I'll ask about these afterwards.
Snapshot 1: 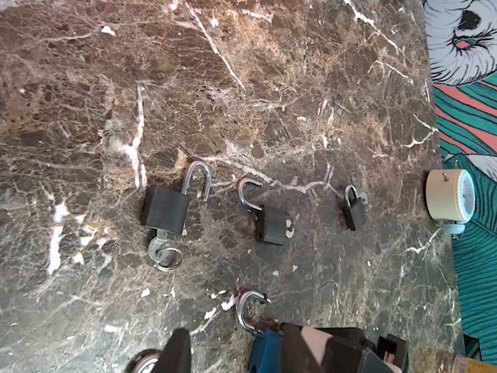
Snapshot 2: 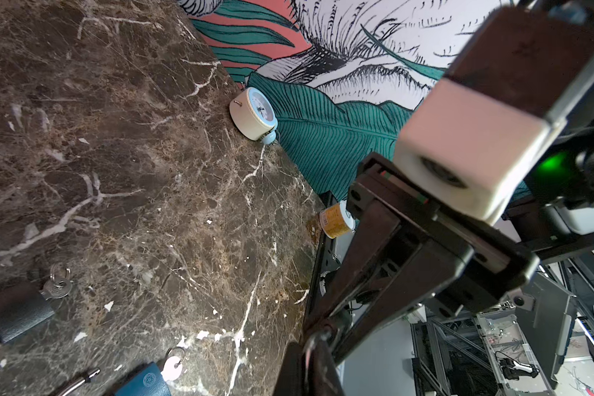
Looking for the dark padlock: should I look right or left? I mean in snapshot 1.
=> right
